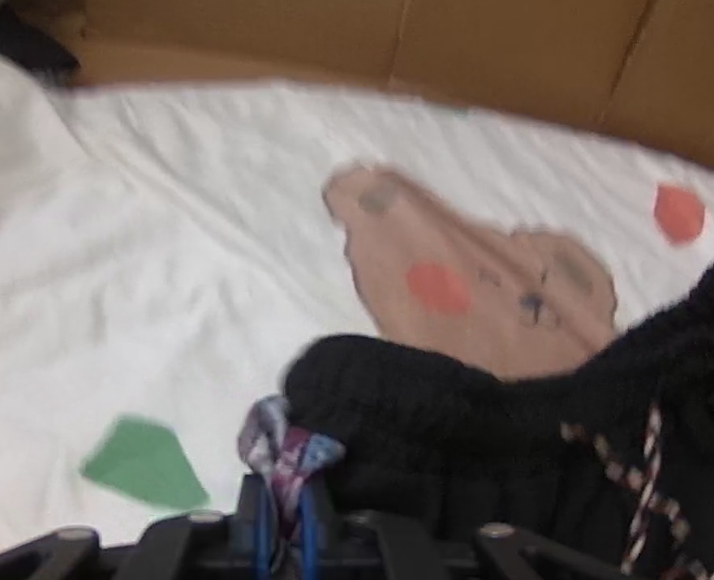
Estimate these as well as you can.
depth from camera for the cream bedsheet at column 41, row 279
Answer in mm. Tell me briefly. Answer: The cream bedsheet at column 41, row 279 has a depth from the camera of 288 millimeters.
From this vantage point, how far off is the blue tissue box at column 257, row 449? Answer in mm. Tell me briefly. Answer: I can't see the blue tissue box here.
